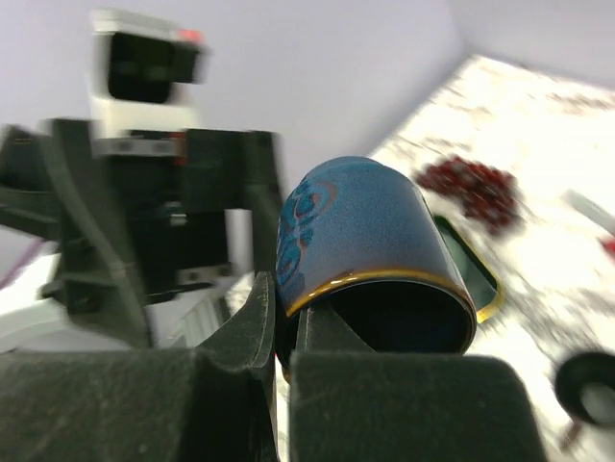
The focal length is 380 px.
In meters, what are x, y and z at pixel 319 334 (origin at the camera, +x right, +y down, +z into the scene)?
(0.002, 0.023, 0.087)

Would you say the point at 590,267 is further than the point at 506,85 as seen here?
No

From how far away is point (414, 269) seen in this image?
0.105 m

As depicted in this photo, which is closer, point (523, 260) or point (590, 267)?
point (590, 267)

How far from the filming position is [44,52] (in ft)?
1.663

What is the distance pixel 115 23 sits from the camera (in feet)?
0.624

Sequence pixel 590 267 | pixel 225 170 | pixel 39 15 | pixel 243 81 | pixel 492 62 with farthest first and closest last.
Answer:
pixel 492 62 > pixel 243 81 > pixel 39 15 > pixel 590 267 > pixel 225 170

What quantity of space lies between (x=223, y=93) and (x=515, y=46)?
1.630ft

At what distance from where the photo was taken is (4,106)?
1.709ft

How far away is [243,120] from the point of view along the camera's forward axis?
0.662 metres

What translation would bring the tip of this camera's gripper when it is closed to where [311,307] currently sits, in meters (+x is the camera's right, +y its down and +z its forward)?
(0.007, 0.001, -0.044)

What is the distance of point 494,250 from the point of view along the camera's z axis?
1.696 ft

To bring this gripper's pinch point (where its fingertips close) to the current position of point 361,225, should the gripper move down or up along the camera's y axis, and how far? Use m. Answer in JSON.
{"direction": "up", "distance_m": 0.022}

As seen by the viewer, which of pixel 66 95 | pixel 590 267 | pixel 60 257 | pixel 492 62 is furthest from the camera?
pixel 492 62

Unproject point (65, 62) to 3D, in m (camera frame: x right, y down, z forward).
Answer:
(-0.341, -0.239, 0.521)

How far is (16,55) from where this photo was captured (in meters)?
0.497

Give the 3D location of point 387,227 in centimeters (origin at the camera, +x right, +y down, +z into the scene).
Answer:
(2.4, -0.2, 11.6)

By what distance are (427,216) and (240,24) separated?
56.5 cm

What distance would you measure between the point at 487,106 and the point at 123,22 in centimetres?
61.9

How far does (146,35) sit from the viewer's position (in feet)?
0.648

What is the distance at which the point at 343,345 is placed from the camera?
0.080m

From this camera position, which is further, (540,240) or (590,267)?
(540,240)

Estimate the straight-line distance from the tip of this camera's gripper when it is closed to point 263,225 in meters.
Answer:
0.083

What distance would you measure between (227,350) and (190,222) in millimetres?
167

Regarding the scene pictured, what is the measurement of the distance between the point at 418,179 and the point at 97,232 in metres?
0.552

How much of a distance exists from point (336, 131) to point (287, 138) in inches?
4.05

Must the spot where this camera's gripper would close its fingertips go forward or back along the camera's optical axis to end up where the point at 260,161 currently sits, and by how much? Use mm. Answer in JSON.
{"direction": "forward", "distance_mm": 84}
